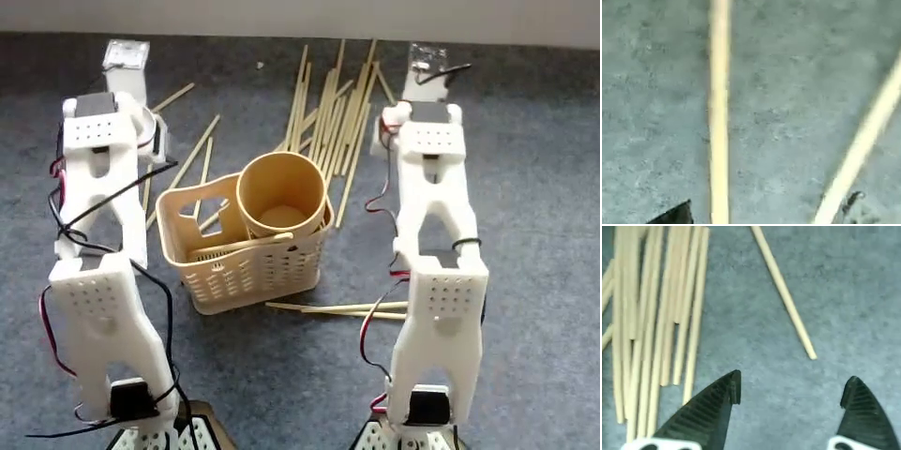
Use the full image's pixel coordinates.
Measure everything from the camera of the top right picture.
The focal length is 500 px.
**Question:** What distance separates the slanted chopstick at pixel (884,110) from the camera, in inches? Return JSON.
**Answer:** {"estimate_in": 6.8}

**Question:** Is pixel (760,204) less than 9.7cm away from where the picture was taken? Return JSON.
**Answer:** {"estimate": false}

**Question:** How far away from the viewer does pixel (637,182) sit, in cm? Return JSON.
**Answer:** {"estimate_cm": 17.5}

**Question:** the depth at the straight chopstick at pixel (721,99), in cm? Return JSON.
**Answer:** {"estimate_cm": 17.3}

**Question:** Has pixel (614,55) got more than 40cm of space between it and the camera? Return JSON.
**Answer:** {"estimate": false}

